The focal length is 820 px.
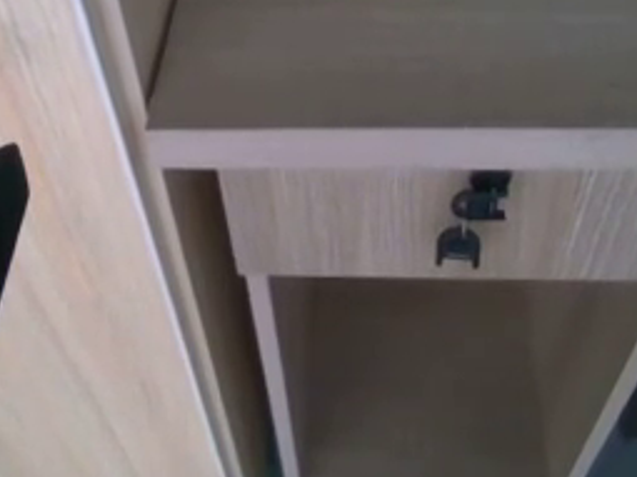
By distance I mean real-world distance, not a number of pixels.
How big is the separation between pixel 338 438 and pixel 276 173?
52.3 centimetres

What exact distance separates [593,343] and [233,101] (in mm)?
443

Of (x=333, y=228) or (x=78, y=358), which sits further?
(x=78, y=358)

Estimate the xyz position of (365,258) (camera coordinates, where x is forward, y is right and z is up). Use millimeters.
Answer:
(501, 28, -13)

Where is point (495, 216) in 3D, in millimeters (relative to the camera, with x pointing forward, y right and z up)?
(440, 93, 11)

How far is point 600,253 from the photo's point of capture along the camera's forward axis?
0.49 meters

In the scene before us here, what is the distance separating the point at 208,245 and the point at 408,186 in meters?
0.17

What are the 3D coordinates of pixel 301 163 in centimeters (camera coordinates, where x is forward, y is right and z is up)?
(41.7, -0.9, 3.7)

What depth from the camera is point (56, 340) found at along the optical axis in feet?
1.95

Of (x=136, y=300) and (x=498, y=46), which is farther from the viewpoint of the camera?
(x=136, y=300)

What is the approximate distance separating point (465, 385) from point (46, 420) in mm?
456

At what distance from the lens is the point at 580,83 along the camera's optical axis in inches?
16.36

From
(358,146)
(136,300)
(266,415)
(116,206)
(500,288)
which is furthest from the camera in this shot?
(500,288)

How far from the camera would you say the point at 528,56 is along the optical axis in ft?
1.41

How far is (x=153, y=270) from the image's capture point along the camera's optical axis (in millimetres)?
508

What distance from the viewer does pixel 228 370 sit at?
676 mm

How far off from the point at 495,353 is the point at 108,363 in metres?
0.49

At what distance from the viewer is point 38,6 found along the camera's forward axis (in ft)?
1.14

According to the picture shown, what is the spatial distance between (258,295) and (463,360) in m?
0.44

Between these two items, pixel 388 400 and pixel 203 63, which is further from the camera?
pixel 388 400

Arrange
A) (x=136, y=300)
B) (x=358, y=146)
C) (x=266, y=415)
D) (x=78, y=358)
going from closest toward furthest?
(x=358, y=146) < (x=136, y=300) < (x=78, y=358) < (x=266, y=415)

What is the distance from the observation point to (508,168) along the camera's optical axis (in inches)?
16.26

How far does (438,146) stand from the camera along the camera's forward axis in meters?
0.40
